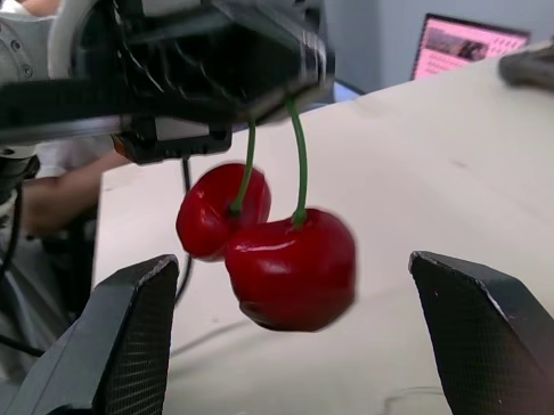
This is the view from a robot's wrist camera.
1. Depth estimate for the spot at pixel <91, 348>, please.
Roughly 6.2 cm.
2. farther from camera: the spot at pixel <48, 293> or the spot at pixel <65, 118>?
The spot at pixel <48, 293>.
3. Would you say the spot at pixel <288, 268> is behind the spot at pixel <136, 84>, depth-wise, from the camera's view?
No.
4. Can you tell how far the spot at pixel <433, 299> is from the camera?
Roughly 9.7 cm.
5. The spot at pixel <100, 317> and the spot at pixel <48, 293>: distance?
Roughly 98.0 cm.
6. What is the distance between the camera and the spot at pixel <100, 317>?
Roughly 6.7 cm.
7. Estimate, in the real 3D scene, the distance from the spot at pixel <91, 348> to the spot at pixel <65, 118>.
Roughly 8.9 cm.
